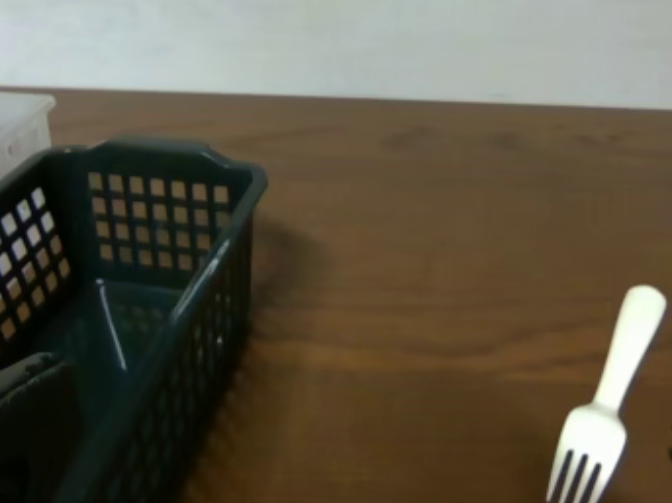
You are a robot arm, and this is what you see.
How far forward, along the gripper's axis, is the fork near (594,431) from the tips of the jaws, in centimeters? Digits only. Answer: 13.7
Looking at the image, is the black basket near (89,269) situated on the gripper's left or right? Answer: left
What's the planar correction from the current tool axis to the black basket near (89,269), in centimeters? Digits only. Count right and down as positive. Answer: [-16.8, 13.0]
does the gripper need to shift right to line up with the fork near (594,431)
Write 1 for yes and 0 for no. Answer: 1
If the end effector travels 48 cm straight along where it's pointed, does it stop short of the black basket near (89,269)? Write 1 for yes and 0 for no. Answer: 0
